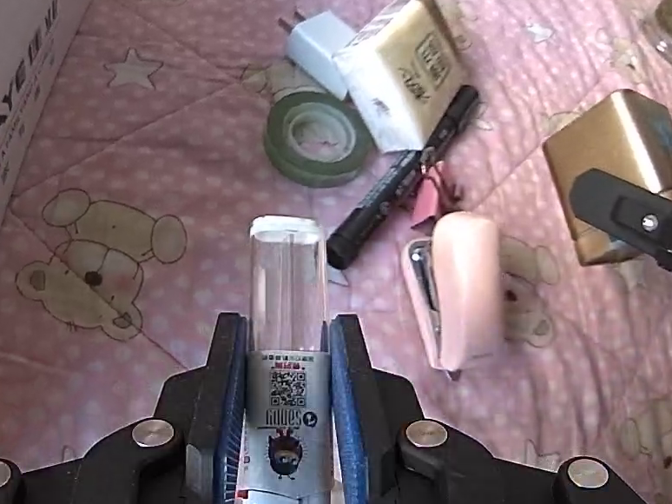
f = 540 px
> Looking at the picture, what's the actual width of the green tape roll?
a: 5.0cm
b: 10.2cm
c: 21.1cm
a
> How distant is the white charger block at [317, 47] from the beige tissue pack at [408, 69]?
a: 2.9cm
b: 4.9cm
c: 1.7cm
b
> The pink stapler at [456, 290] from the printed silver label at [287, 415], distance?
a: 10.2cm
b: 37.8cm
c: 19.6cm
a
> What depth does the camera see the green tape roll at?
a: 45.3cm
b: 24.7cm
b
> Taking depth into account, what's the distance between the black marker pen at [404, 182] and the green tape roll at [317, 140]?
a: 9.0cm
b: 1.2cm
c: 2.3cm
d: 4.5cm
d
